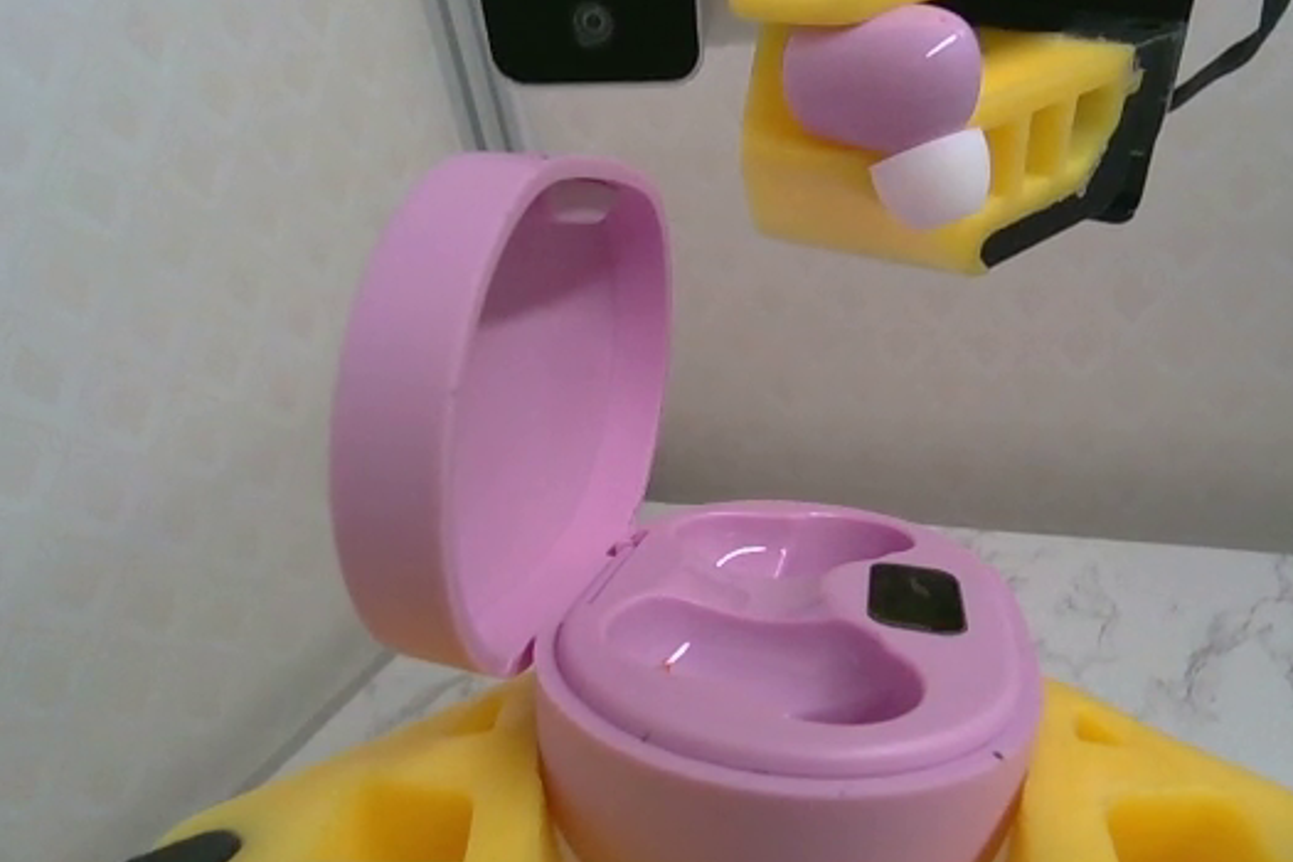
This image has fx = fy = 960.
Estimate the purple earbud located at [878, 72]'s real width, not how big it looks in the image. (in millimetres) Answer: My estimate is 16 millimetres.
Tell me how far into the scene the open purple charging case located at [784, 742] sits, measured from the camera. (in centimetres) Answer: The camera is 5.8 centimetres from the open purple charging case located at [784, 742].
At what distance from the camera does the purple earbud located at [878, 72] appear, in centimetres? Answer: Approximately 9.4 centimetres.
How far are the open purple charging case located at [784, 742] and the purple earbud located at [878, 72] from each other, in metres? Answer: Just about 0.066 metres.
